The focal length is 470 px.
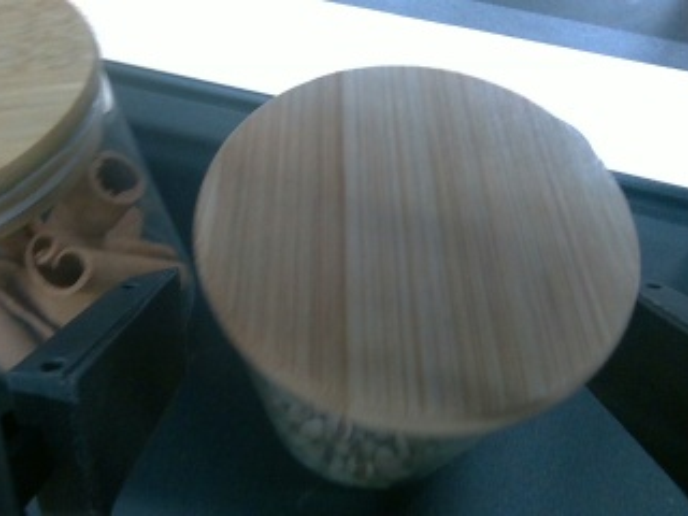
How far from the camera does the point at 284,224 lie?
0.228 feet

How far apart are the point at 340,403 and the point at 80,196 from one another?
0.081 metres

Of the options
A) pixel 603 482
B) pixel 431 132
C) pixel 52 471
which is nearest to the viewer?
pixel 52 471

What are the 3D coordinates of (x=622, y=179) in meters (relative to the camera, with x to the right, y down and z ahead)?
(0.109, -0.031, 0.183)

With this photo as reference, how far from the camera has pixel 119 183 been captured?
0.367 ft

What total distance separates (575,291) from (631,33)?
1538 mm

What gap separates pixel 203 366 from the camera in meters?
0.145

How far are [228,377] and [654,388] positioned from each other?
0.110 metres

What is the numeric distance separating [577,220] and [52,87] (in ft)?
0.298

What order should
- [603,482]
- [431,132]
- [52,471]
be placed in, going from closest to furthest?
[52,471] < [431,132] < [603,482]

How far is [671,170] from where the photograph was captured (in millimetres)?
214

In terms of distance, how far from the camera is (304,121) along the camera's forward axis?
3.18 inches

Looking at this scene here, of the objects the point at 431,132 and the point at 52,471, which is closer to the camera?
the point at 52,471

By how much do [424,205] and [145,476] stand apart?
11.1cm

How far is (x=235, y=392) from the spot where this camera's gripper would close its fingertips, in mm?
60

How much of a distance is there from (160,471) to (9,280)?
65 mm

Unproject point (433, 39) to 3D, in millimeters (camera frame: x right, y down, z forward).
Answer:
(50, -121, 259)

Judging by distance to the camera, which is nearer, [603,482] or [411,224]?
[411,224]

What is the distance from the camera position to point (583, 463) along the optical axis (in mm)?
134

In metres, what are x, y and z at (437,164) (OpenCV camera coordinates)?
(0.015, -0.015, 0.077)

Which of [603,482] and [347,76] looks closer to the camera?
[347,76]

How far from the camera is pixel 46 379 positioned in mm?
57

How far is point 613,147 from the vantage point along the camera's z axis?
0.723 feet

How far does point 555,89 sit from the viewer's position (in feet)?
0.791

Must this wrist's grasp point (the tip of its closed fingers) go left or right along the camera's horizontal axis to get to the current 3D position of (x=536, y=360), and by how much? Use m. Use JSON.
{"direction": "right", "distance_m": 0.017}

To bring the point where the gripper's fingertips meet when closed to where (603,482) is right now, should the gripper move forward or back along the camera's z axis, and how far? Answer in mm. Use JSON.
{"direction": "forward", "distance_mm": 19}

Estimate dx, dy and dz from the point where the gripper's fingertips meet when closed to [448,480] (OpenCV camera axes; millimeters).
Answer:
(21, 56, 17)
